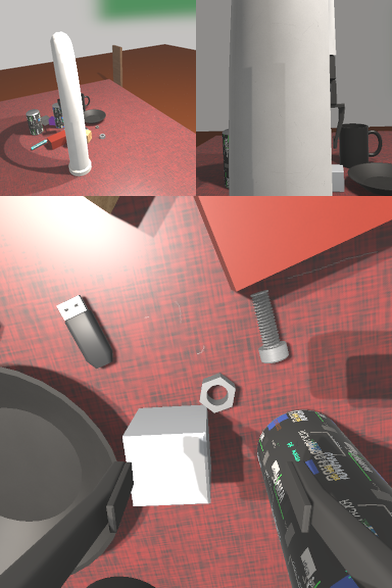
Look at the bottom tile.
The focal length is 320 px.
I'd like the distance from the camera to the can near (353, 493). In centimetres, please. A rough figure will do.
12
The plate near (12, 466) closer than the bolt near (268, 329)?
no
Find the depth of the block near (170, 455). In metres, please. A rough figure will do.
0.16
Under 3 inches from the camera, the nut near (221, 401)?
no
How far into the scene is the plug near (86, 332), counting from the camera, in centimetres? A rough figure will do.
18
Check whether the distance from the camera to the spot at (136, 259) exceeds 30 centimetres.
no
